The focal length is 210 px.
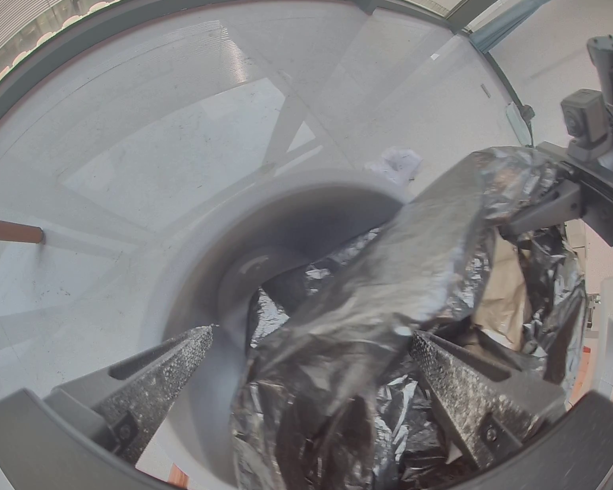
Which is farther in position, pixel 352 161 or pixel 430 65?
pixel 430 65

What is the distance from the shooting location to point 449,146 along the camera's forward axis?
1.883 feet

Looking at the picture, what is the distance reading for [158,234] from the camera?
0.891 feet

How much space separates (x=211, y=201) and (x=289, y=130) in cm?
20.2

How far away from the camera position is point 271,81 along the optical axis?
35.7cm

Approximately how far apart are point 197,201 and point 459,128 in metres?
0.930

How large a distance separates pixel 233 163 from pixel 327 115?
0.770ft

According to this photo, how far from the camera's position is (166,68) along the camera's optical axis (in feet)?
0.906

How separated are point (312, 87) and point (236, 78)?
0.169 meters

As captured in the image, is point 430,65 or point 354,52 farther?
point 430,65

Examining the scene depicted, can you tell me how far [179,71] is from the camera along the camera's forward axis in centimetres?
28.7

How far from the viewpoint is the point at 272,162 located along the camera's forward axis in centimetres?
34.7

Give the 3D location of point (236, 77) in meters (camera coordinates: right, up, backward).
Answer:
(-0.142, 0.338, -0.330)

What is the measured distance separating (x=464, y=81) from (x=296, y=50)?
3.589 feet

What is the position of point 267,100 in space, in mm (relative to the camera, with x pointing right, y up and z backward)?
(-78, 288, -352)

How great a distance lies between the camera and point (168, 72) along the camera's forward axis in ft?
0.912

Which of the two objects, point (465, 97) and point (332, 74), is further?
point (465, 97)

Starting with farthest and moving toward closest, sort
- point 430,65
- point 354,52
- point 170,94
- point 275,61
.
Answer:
1. point 430,65
2. point 354,52
3. point 275,61
4. point 170,94

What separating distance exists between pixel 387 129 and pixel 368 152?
0.382ft

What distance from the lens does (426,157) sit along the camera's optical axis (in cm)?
51.3

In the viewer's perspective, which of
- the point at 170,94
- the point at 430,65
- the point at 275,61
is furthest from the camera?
the point at 430,65

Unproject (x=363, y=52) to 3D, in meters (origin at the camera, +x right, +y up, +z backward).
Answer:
(0.182, 0.599, -0.477)

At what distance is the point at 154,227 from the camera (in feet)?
0.883
